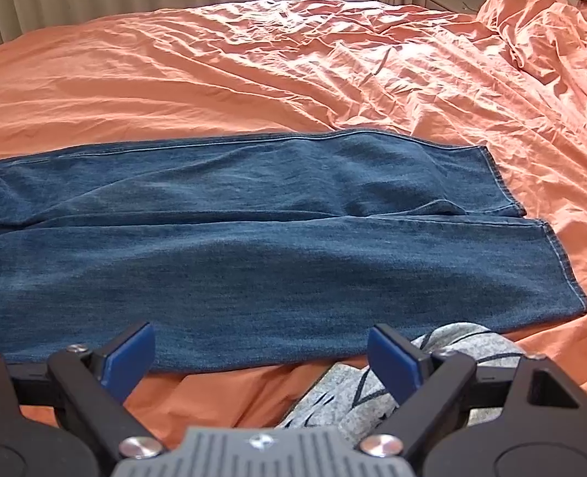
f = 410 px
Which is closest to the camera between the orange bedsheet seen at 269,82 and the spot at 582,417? Should be the spot at 582,417.
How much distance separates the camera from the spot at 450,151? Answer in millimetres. Close to 620 millimetres.
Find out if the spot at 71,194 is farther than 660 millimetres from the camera no
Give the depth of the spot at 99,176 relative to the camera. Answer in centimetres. Somewhere near 55.1 centimetres.
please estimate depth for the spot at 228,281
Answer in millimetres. Looks like 407 millimetres.
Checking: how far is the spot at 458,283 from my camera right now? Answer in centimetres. Around 40.3 centimetres.
